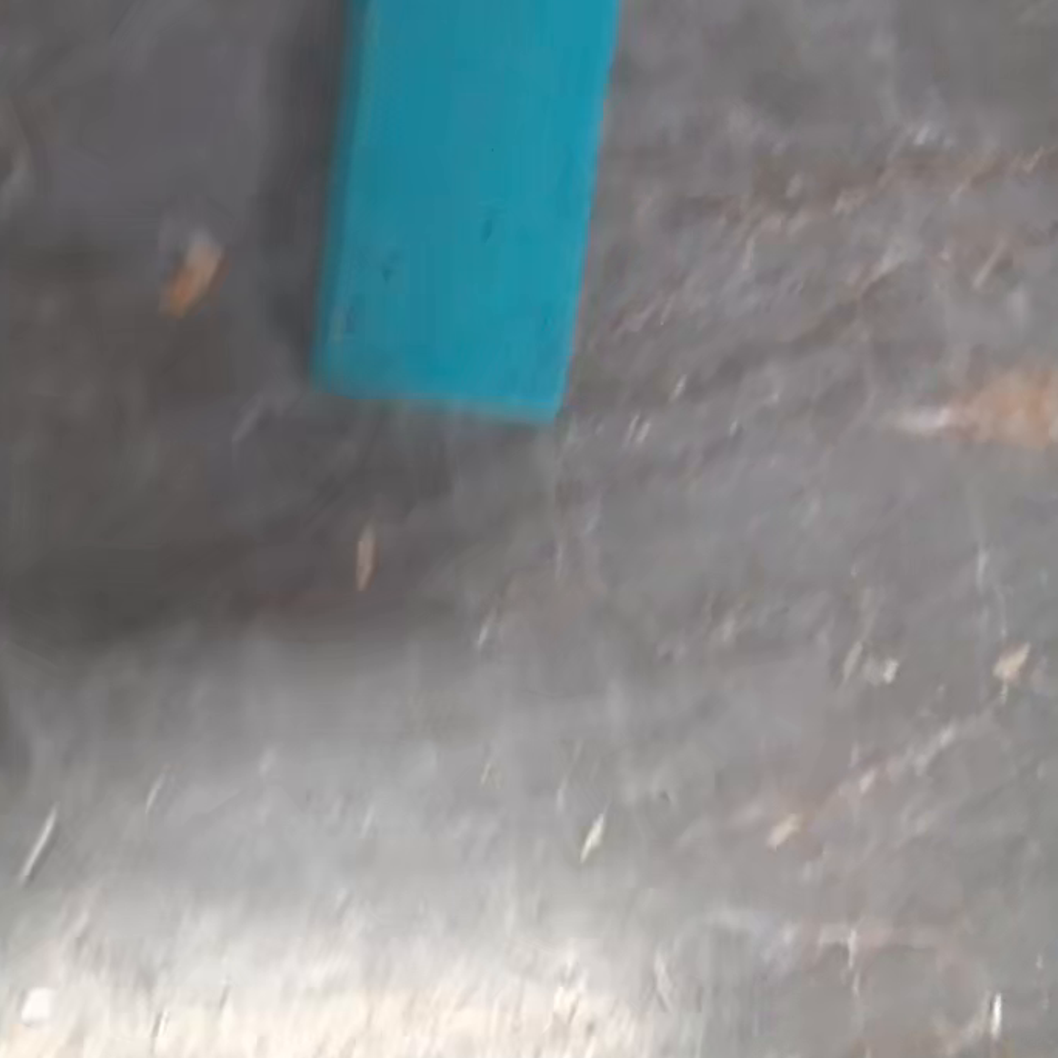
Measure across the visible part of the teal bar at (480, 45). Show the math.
Physical size ≈ 3.1 cm
Opposite edges: (350, 28), (611, 63)
Apparent size = √((611 - 350)² + (63 - 28)²) = 263 px
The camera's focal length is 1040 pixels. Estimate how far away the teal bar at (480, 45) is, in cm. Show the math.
Depth = focal length × physical size / apparent size = 1040 × 3.1 / 263 = 12.3 cm
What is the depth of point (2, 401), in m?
0.12
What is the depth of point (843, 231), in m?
0.15
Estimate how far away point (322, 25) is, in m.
0.12
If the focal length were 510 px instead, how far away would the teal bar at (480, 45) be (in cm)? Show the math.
Depth = focal length × physical size / apparent size = 510 × 3.1 / 263 = 6.0 cm
